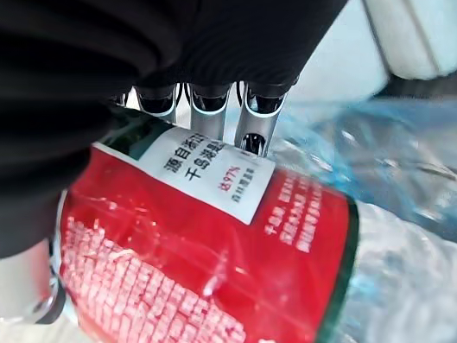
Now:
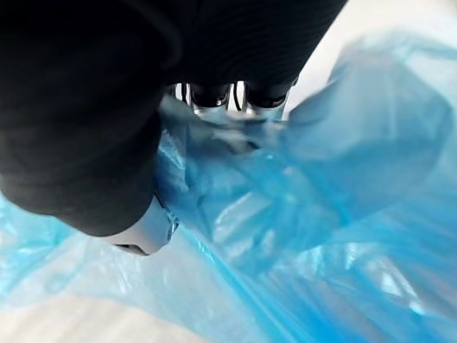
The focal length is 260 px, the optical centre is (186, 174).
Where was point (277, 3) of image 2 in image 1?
on the gripper
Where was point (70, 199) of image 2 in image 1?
on the gripper
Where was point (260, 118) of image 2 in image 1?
moved
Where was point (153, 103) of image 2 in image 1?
on the gripper
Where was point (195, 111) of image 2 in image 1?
moved
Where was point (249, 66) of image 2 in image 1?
on the gripper
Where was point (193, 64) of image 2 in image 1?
on the gripper
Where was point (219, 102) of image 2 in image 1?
on the gripper
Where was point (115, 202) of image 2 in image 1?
on the gripper
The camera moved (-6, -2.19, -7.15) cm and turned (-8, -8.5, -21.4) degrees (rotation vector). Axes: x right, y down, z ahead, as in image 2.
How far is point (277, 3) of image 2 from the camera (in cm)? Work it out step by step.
Match in image 1: it moves with the camera, so can't triangulate
Depth ≈ 6.4 cm
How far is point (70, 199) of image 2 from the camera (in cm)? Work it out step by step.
Match in image 1: it moves with the camera, so can't triangulate
Depth ≈ 6.7 cm
